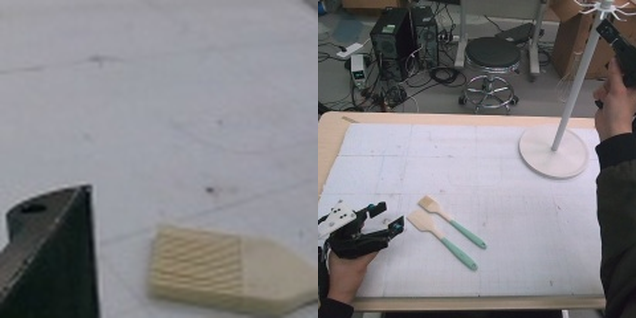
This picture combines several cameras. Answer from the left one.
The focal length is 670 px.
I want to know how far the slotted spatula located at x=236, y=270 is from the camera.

Roughly 8.3 inches.

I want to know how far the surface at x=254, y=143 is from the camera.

Roughly 11.8 inches.

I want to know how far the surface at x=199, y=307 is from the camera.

Roughly 8.1 inches.

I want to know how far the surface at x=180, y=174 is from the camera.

Roughly 10.6 inches.

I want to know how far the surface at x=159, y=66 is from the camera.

Roughly 14.0 inches.

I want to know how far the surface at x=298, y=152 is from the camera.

Roughly 11.8 inches.

